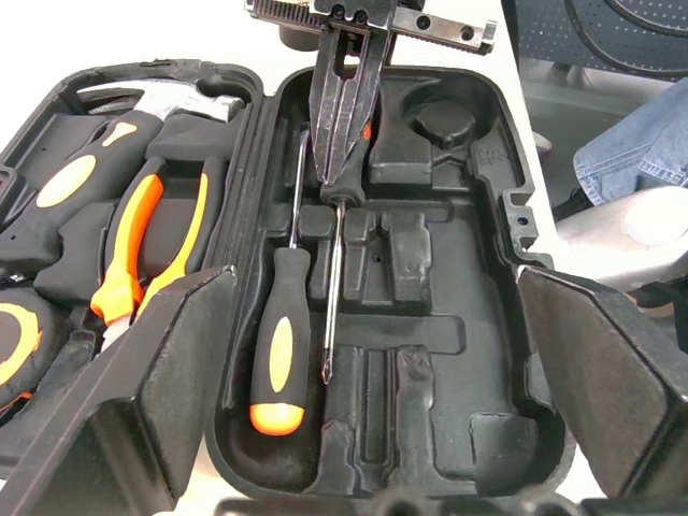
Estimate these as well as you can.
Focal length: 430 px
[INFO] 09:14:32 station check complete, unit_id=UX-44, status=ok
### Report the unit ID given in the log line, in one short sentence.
The unit ID is UX-44.

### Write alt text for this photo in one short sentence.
A robot's view of an open black tool case holding black and orange hand tools.

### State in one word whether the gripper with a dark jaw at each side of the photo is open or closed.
Open

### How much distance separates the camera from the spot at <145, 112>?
Depth: 255 mm.

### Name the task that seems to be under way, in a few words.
handling screwdrivers in a toolbox

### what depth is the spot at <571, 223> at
Somewhere near 442 mm.

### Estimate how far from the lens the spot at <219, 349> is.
Its depth is about 90 mm.

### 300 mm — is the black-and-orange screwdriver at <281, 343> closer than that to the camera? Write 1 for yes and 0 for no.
1

